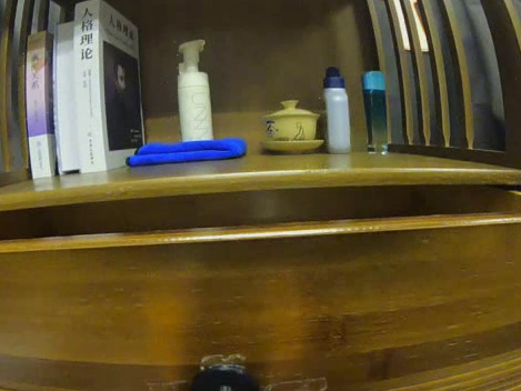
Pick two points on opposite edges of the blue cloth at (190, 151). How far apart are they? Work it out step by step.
True size ≈ 13.9 cm
Opposite edges: (130, 156), (246, 147)
Size in pixels = √((246 - 130)² + (156 - 147)²) = 116 px
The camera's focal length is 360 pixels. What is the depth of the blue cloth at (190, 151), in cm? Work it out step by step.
Distance from the camera = focal length · true size / size in pixels = 360 · 13.9 / 116 = 43.1 cm
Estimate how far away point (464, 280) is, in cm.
11.8
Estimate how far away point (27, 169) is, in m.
0.405
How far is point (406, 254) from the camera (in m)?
0.116
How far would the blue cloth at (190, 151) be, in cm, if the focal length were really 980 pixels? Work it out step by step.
Distance from the camera = focal length · true size / size in pixels = 980 · 13.9 / 116 = 117.4 cm
